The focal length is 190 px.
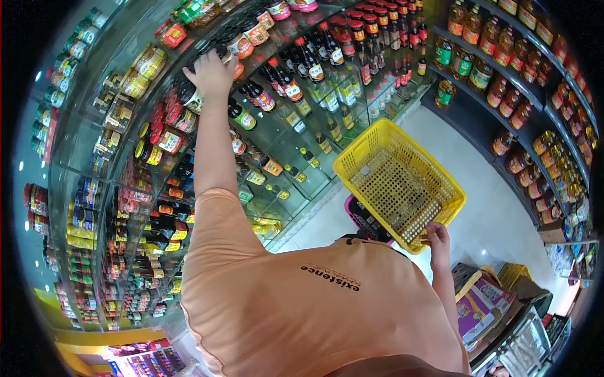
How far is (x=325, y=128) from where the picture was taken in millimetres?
1224

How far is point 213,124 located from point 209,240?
249 mm

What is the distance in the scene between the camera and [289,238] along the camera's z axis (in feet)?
5.56

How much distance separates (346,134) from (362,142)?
1.886 feet

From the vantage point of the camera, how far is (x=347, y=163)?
3.125 ft

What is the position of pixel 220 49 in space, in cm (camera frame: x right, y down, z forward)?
(-25.1, -40.3, 39.0)

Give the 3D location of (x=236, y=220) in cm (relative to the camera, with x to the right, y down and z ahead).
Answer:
(-13.0, 5.1, 32.8)

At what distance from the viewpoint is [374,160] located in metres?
1.12

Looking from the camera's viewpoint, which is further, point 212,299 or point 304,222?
point 304,222

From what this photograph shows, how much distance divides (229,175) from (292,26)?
0.63 m

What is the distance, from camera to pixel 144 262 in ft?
2.81

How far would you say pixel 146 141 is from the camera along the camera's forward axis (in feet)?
1.60

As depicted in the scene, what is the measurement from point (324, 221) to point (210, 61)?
1633 mm

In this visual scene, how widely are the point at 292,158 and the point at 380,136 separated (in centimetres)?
72.0

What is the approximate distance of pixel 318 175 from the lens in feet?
4.75

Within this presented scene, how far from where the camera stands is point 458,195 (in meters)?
0.68

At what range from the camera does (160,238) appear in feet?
2.48

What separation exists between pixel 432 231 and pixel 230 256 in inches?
19.67

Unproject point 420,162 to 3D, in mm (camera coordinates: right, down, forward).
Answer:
(547, -143, 832)
